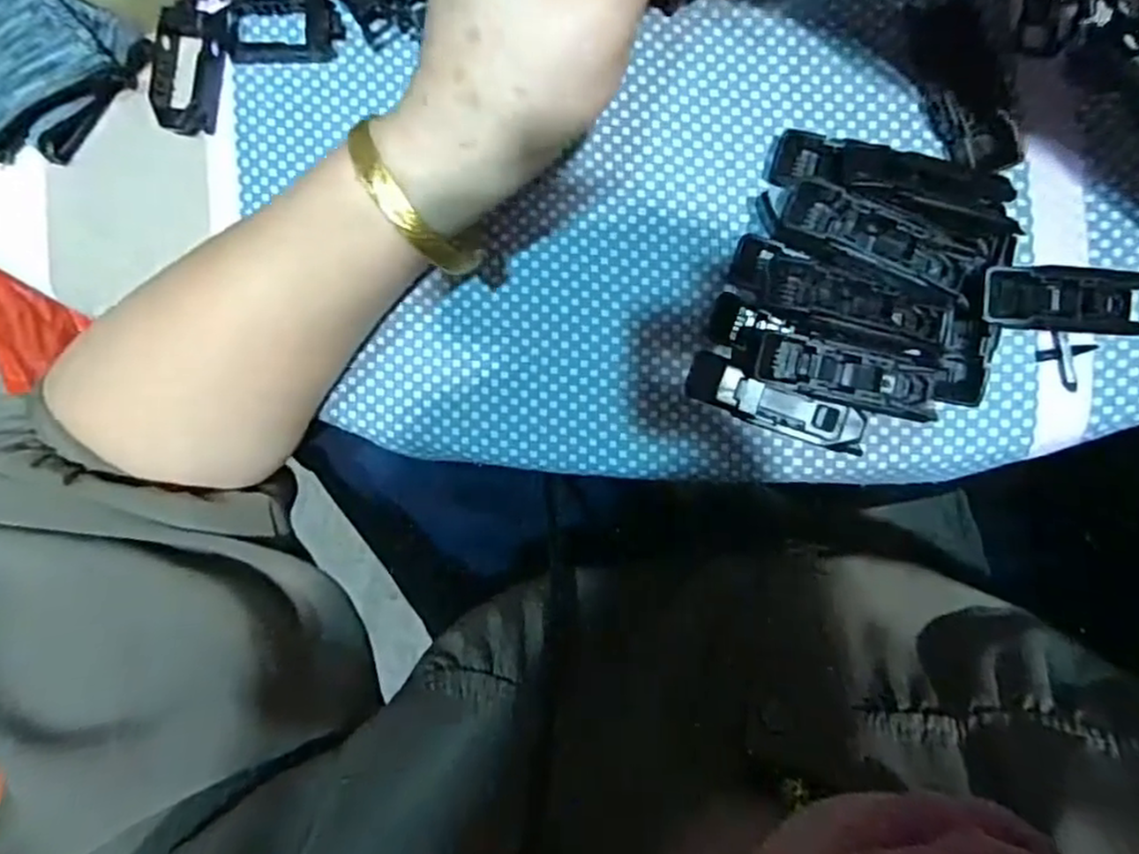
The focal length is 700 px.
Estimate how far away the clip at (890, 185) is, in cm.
25.6
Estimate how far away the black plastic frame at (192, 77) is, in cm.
27.7
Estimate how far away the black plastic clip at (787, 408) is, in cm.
25.8
